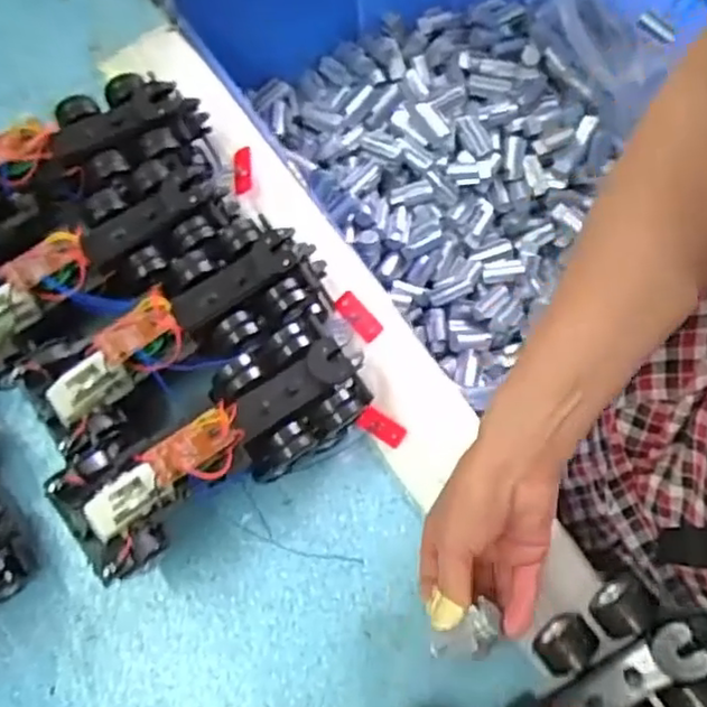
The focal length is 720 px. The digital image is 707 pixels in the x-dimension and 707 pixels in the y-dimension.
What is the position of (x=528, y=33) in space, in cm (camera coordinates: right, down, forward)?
(22.6, -41.4, 93.1)

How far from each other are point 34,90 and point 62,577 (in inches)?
15.17

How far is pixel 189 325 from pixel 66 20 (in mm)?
309

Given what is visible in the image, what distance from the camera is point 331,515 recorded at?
0.485m

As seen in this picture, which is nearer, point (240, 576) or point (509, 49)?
point (240, 576)

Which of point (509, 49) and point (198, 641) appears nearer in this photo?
point (198, 641)

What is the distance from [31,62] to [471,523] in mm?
497

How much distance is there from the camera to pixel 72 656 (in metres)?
0.464

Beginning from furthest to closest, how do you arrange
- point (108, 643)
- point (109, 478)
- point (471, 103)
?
point (471, 103)
point (108, 643)
point (109, 478)

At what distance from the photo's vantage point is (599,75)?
82.9 cm

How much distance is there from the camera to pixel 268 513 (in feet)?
1.586

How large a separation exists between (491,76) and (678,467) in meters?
0.589

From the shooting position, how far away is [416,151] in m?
0.825

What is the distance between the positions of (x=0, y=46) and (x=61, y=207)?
0.181m

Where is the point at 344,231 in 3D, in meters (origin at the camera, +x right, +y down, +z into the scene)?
(-0.010, -0.134, 0.793)

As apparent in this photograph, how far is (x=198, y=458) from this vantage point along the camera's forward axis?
402 mm

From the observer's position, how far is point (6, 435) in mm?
517

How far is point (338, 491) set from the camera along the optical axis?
489 millimetres

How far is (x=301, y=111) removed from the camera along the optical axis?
81.7cm

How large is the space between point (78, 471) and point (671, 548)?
0.363 meters

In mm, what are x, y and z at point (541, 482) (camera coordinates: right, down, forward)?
(105, 72, 401)

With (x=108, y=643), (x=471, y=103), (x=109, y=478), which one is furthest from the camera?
(x=471, y=103)

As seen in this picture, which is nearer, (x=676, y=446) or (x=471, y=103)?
(x=676, y=446)
